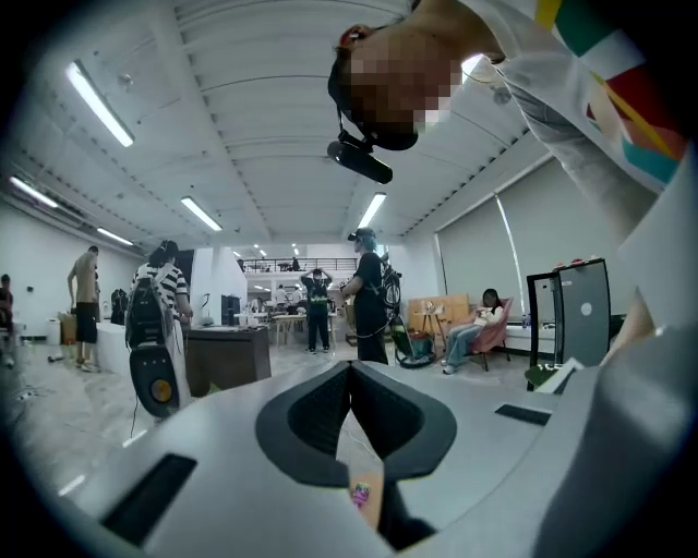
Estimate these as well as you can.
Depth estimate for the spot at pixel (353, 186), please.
around 2.60 metres

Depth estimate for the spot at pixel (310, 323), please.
around 3.21 metres

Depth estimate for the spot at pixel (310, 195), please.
around 2.73 metres

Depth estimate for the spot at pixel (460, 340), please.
around 1.78 metres

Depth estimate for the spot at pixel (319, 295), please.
around 3.10 metres

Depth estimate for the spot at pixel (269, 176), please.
around 2.13 metres

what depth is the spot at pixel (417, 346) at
around 2.38 metres

